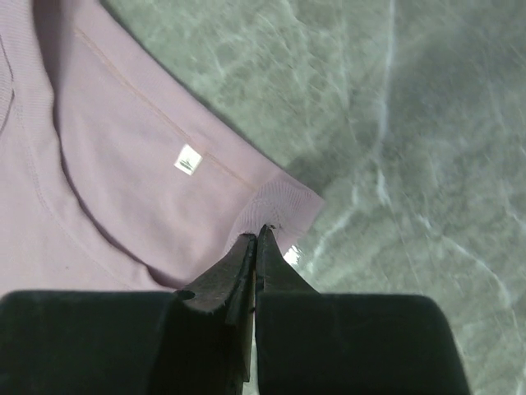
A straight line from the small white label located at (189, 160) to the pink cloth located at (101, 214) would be 7 cm long.
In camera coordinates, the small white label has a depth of 20 cm.
